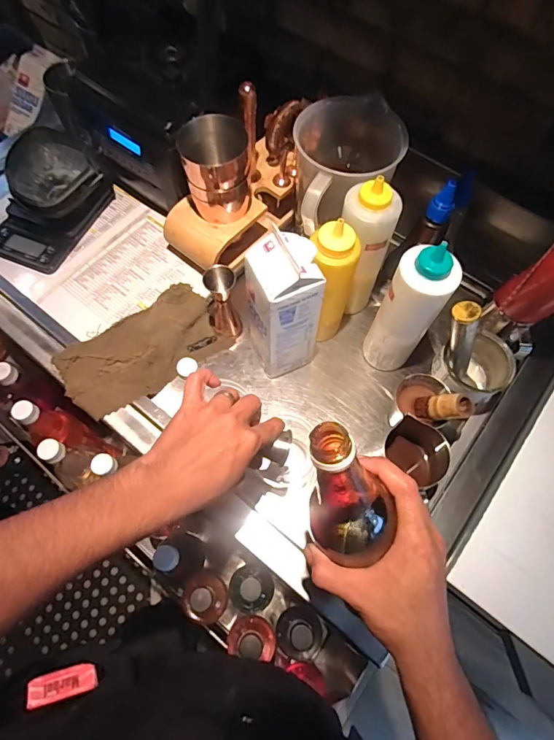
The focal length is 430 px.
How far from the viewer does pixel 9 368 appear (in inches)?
26.13

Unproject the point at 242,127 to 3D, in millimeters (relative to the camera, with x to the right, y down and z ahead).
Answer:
(-46, -322, 571)

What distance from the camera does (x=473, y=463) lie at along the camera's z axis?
0.570 m

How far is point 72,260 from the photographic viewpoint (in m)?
0.693

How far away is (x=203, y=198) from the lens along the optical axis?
61.0 centimetres

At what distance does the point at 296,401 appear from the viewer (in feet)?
2.076

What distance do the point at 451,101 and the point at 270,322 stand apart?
44.5 cm

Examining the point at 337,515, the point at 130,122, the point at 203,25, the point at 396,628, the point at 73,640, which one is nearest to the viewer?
the point at 396,628

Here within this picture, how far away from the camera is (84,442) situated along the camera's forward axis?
799 millimetres

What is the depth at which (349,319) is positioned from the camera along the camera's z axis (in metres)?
0.689

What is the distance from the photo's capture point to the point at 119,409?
59.0 cm

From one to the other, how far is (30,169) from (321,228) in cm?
50.9

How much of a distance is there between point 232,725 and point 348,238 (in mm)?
467

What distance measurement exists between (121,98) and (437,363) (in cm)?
59.5

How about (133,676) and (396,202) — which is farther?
(396,202)

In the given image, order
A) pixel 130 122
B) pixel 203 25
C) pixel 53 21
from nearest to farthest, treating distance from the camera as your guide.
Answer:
pixel 203 25, pixel 130 122, pixel 53 21

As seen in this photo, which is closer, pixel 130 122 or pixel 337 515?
pixel 337 515

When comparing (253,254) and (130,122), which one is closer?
(253,254)

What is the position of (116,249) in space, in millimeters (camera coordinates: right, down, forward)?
(-262, -197, 705)

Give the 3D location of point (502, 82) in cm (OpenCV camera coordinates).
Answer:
(29.9, -38.1, 57.2)

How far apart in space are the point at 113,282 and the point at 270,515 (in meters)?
0.428

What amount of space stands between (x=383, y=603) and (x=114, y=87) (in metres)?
0.742

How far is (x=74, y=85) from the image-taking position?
2.142ft
